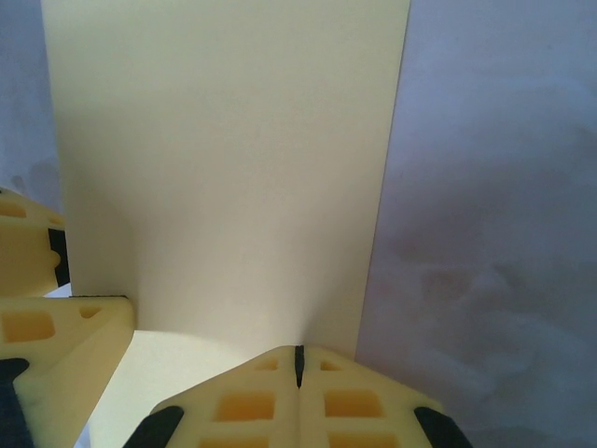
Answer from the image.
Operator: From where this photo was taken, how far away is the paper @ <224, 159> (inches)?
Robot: Maybe 3.7 inches.
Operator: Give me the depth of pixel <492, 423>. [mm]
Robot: Maybe 74 millimetres.
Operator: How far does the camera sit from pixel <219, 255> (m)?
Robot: Pixel <219, 255> sits about 0.101 metres away.
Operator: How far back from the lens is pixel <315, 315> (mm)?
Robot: About 90 millimetres.
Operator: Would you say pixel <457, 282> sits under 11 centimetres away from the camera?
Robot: yep
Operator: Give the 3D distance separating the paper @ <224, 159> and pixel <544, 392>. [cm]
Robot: Somewhere around 8.6 centimetres.
